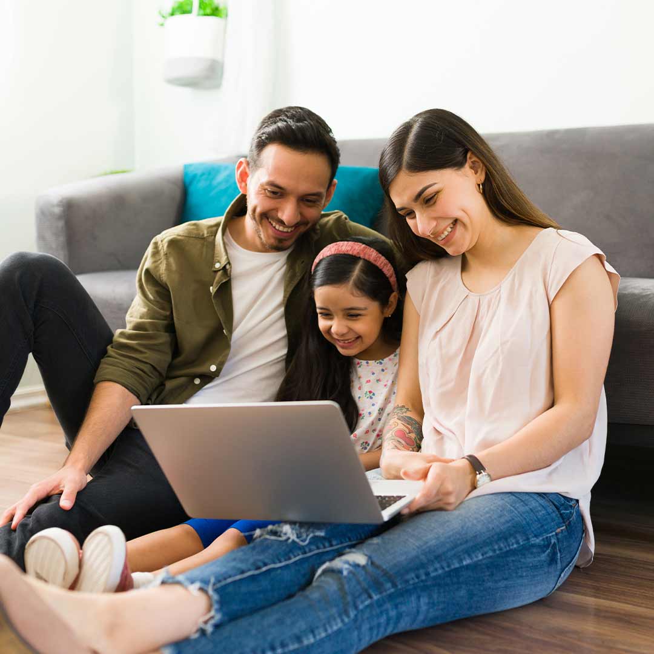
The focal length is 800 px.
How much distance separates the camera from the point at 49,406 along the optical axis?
107 inches

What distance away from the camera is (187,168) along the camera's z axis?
8.28 ft

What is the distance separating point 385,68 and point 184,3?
2.67 ft

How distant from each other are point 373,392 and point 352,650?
643 millimetres

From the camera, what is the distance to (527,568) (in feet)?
3.63

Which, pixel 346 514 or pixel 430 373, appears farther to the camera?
pixel 430 373

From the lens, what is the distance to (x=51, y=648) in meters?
0.81

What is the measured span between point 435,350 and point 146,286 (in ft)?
1.97

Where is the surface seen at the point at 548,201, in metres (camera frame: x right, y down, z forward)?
(0.55, -0.31, 1.98)

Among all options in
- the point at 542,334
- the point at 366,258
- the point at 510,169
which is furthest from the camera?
the point at 510,169

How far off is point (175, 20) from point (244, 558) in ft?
7.75

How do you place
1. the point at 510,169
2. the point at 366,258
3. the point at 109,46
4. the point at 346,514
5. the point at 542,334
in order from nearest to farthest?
the point at 346,514 < the point at 542,334 < the point at 366,258 < the point at 510,169 < the point at 109,46

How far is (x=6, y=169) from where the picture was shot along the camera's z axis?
2.69 metres

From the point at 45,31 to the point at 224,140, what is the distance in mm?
710

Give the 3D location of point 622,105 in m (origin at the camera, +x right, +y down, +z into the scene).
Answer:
(0.79, -0.59, 2.15)

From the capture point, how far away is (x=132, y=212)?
2391 millimetres

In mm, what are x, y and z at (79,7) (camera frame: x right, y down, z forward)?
(-894, -1152, 2887)

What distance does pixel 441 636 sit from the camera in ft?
3.55

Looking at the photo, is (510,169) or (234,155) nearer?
(510,169)

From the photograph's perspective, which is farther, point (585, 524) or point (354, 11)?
point (354, 11)

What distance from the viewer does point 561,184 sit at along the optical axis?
77.5 inches

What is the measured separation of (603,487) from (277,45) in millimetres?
1873

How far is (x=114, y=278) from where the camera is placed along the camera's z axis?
7.16 feet
